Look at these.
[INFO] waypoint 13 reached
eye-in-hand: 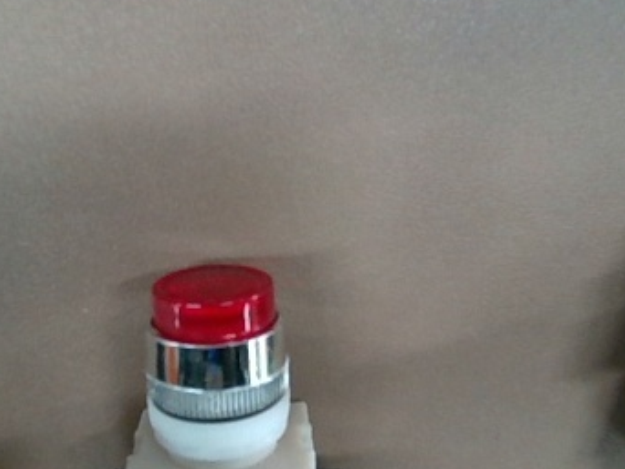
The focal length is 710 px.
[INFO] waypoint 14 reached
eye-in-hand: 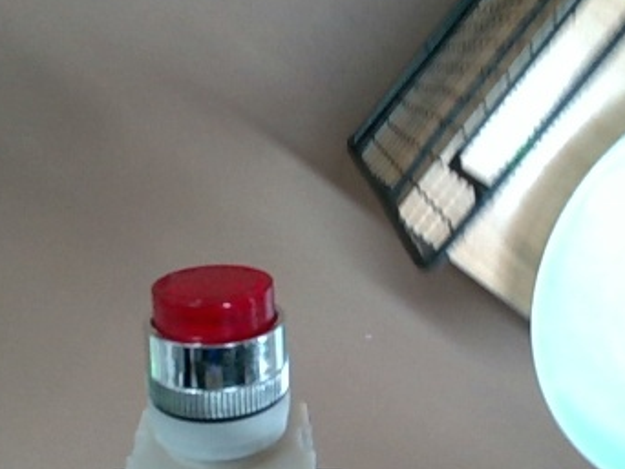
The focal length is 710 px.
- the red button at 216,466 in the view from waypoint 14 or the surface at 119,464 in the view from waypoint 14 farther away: The surface at 119,464 in the view from waypoint 14.
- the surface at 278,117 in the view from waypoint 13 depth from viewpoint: 14.1 centimeters.
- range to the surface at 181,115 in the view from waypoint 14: 43.9 centimeters.
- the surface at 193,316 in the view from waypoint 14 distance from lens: 12.3 centimeters.
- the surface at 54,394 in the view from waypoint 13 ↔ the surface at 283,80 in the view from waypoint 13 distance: 8.3 centimeters.
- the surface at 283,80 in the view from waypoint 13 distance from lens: 13.9 centimeters.
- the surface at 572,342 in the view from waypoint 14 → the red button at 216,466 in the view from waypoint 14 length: 20.8 centimeters.
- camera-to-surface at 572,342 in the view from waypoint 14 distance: 29.7 centimeters.
